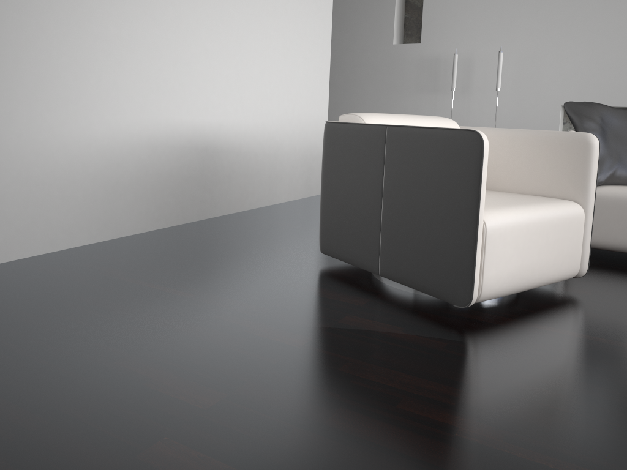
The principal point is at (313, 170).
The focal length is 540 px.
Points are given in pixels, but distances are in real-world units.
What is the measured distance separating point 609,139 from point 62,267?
2.77m

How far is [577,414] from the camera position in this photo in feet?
4.22

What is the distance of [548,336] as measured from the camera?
1.76 meters

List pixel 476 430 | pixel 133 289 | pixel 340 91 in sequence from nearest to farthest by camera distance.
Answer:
pixel 476 430 < pixel 133 289 < pixel 340 91

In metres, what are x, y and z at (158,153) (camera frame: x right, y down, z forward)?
(-0.87, -0.10, 3.03)

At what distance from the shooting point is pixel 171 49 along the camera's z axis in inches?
120

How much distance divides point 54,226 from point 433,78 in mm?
4157

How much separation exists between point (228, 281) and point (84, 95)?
118 cm

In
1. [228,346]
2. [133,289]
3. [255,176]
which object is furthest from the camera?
[255,176]

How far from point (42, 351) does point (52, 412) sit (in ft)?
1.12

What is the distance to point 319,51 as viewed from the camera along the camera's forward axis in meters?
4.48

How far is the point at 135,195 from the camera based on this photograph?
115 inches

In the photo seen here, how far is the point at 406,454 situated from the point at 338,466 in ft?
0.49

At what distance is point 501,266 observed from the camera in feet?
6.16

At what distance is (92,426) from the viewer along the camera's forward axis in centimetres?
116

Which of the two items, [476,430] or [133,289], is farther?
[133,289]

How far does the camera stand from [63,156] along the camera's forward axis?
2.52 meters

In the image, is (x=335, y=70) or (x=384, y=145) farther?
(x=335, y=70)

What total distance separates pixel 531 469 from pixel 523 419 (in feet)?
0.62

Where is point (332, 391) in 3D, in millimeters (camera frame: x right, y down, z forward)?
(48, 553, 1344)

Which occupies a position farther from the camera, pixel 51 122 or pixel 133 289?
pixel 51 122

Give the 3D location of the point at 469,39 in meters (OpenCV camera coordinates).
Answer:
(1.57, -1.32, 5.42)

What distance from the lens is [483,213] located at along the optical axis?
179 centimetres
